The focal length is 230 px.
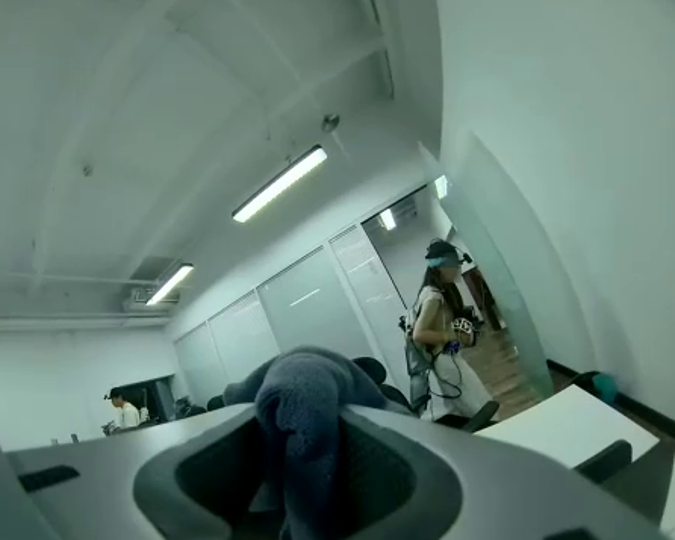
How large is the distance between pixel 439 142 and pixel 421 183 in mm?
592

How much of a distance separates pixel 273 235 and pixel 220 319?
1618 millimetres

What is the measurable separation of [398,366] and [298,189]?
2556mm

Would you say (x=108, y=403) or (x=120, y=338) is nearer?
(x=108, y=403)

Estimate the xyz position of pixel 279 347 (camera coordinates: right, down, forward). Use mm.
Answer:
(-763, 1031, 2865)

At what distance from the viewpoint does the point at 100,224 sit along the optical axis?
193.6 centimetres

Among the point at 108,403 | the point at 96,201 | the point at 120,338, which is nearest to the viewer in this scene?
the point at 96,201

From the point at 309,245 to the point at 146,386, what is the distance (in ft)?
12.994

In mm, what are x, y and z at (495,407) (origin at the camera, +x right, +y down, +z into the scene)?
(779, 624, 896)

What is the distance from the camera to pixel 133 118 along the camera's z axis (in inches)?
54.17

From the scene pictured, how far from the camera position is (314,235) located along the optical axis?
2903 mm

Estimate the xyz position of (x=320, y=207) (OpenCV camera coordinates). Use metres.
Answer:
(-0.213, -0.805, 2.932)

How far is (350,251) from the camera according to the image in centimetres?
272.2

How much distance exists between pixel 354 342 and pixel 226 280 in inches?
86.30

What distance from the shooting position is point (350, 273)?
2685mm

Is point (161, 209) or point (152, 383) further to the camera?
point (152, 383)

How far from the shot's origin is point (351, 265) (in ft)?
8.843

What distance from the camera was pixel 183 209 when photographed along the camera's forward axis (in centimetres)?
257.8

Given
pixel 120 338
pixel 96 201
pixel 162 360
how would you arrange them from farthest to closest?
1. pixel 162 360
2. pixel 120 338
3. pixel 96 201

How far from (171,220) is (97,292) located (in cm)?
218.7

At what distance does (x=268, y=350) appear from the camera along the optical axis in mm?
2913

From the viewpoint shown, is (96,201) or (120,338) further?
(120,338)

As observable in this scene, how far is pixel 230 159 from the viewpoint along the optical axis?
2.477 meters
